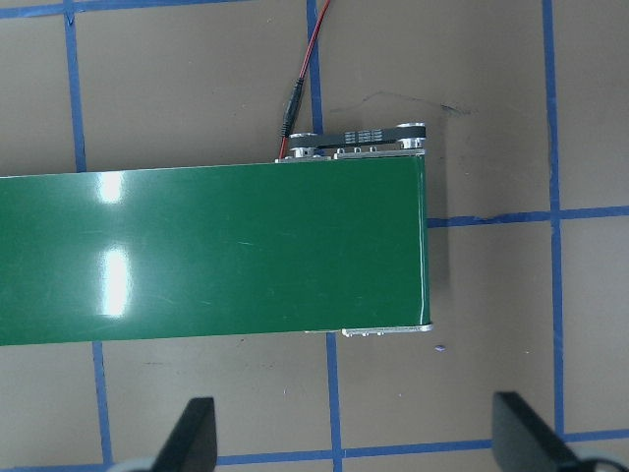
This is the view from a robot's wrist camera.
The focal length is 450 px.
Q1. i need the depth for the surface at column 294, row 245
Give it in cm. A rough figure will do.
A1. Looks like 40 centimetres.

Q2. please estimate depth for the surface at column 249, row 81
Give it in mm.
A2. Roughly 456 millimetres from the viewpoint.

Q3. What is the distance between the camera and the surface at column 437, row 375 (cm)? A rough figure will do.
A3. I'd say 48 centimetres.

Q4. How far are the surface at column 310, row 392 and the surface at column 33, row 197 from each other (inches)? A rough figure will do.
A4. About 13 inches.

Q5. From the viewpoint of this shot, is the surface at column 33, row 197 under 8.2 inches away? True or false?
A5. False.

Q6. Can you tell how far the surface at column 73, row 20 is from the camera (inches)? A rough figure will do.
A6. That's 18 inches.

